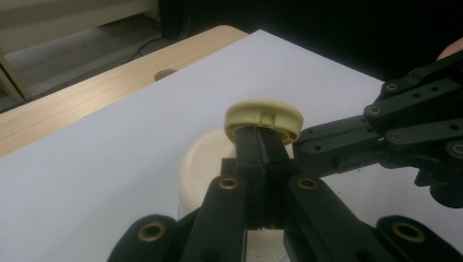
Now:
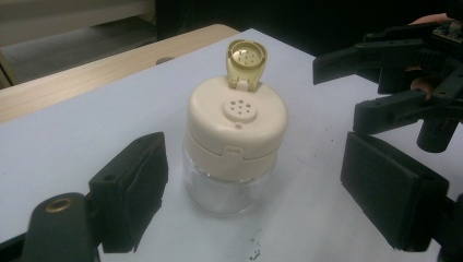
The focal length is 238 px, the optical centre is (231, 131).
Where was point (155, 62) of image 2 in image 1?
[154, 78]
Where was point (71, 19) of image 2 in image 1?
[74, 21]
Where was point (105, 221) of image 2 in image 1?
on the gripper
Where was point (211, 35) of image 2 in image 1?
[216, 39]
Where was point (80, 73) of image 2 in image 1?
[72, 95]
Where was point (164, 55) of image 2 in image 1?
[165, 66]
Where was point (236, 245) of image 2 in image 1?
out of view
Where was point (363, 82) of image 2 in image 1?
hidden
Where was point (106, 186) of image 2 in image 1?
on the gripper
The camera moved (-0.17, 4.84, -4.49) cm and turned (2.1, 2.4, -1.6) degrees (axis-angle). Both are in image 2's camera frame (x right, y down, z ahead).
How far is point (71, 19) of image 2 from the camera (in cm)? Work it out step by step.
Same point in image 1: (74, 21)
Lens distortion: small
Corrected for the turn = (74, 21) rotated by (-2.1, -2.4, 1.6) degrees = (65, 24)
Parallax in x = 65 - 71 = -6 px, too small to triangulate
Depth: about 132.1 cm
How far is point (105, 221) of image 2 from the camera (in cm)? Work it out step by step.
Same point in image 1: it moves with the camera, so can't triangulate
Depth: about 6.3 cm
